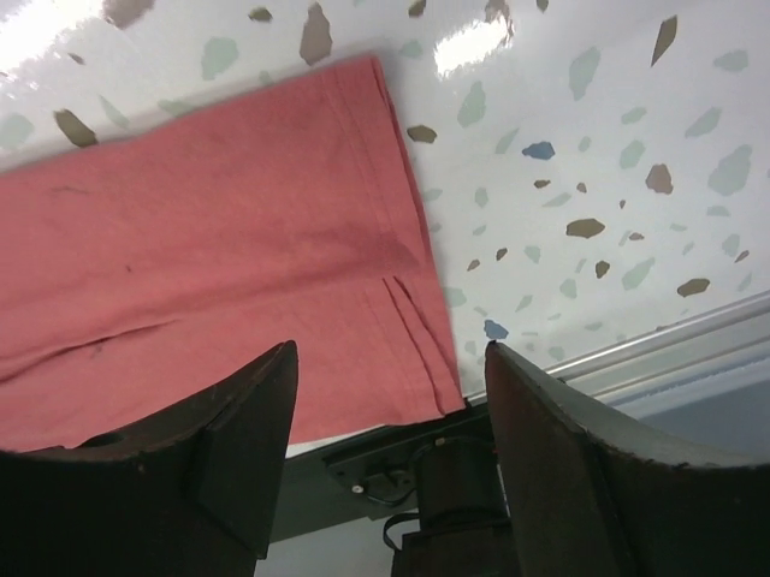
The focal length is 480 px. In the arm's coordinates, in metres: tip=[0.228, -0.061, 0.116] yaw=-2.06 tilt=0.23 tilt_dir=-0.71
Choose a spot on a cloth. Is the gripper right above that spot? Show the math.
Cloth: pixel (258, 222)
Going straight down, the gripper lands at: (380, 199)
Offset right in the picture ≈ -0.063 m
Offset up in the picture ≈ -0.012 m
Picture right, in the arm's axes = (cos(yaw), sin(yaw)) = (cos(-2.06), sin(-2.06)) = (-0.470, -0.883)
Picture up, in the arm's axes = (-sin(yaw), cos(yaw)) = (0.883, -0.470)
Move = offset right × picture right + offset up × picture up = -0.063 × (-0.470, -0.883) + (-0.012) × (0.883, -0.470) = (0.019, 0.061) m
Target = tip + move = (0.228, -0.061) + (0.019, 0.061) = (0.247, 0.000) m
Distance to move = √(0.019² + 0.061²) = 0.064 m
Lined up (within 0.02 m)? 0.064 ≥ 0.02, so no
